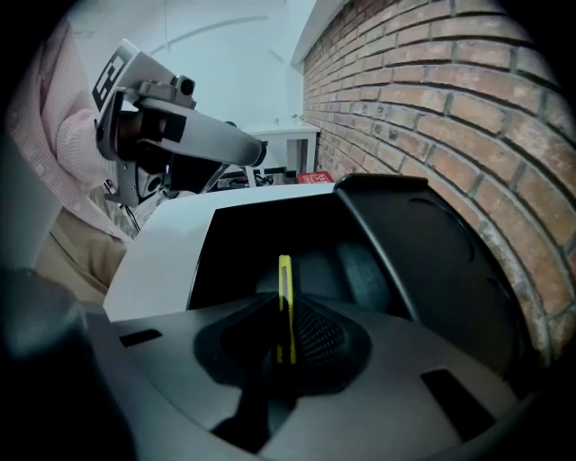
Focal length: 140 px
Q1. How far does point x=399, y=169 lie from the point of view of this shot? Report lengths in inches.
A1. about 11 in

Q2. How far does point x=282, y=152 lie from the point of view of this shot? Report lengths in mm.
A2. about 1646 mm

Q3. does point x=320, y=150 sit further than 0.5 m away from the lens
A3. yes

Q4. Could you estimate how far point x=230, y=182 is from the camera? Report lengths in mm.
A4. about 1658 mm

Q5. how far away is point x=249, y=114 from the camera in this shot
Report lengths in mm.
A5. about 1288 mm

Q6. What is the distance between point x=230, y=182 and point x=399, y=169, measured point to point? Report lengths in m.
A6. about 1.80 m

